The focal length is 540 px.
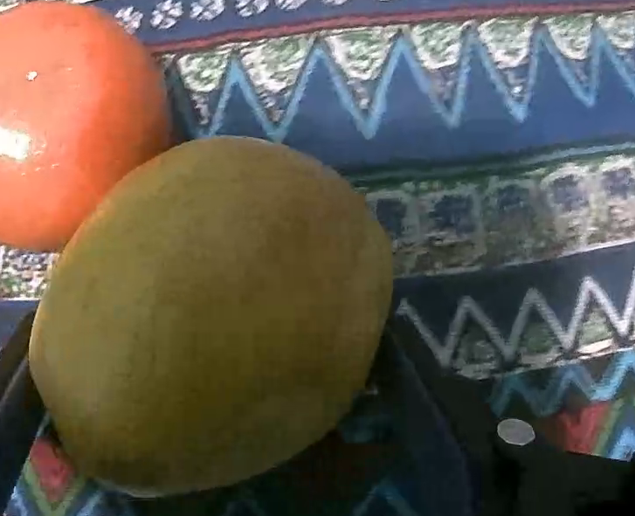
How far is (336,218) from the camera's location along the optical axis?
0.101 m

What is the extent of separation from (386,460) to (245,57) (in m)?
0.124

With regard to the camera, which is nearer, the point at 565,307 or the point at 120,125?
the point at 120,125

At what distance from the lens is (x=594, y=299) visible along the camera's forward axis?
5.46 inches

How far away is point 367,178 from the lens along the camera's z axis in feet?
0.495

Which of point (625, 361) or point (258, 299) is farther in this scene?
point (625, 361)

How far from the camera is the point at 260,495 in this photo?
5.20 inches

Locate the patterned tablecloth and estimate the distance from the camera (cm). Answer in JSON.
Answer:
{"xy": [546, 58], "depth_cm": 15.4}

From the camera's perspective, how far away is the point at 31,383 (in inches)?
3.58

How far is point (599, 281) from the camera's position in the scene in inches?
5.49

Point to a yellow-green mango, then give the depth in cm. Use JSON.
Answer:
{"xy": [214, 319], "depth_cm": 8.6}

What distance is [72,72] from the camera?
0.107m

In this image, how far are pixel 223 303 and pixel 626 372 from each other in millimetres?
117

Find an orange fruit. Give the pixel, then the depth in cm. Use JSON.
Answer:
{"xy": [44, 123], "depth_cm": 10.7}

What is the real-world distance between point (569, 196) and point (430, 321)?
0.181 ft

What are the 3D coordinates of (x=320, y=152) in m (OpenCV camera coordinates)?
(0.001, -0.030, 0.153)

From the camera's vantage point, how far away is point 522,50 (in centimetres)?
15.5

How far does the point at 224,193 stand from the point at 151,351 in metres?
0.030

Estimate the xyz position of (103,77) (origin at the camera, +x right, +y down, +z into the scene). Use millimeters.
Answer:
(-48, -41, 111)

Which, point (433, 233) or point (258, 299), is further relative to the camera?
point (433, 233)
